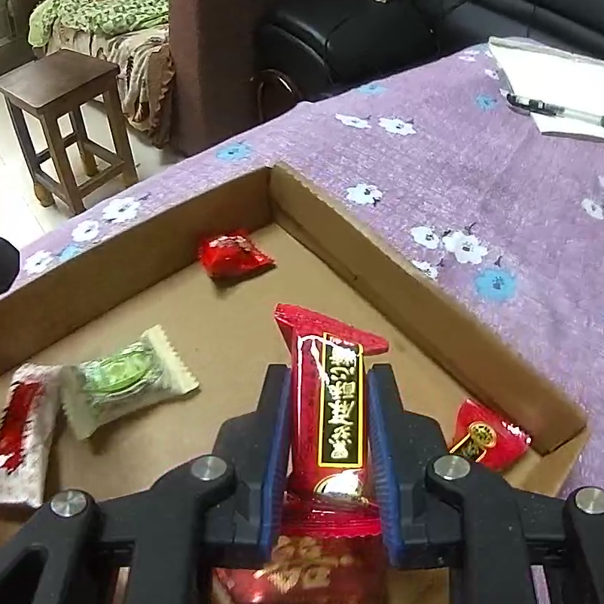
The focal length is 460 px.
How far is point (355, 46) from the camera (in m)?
1.120
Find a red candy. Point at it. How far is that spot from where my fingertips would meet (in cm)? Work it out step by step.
Where the fingertips would meet: at (333, 383), depth ≈ 12.9 cm
Red candy: at (230, 254), depth ≈ 22.4 cm
Forward = object depth − fingertip depth = 22.4 − 12.9 = 9.5 cm
Right of the fingertips ≈ -5.0 cm
Down from the fingertips ≈ -3.7 cm
Straight-line distance = √(forward² + right² + down²) = √(9.5² + (-5.0)² + (-3.7)²) = 11.4 cm
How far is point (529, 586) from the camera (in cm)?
4.7
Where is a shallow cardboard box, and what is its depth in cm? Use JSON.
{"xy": [96, 302], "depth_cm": 20.6}
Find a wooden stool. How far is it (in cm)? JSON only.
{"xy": [50, 88], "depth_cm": 98.8}
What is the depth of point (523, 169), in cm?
32.1
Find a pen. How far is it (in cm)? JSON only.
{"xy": [519, 102], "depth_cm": 38.5}
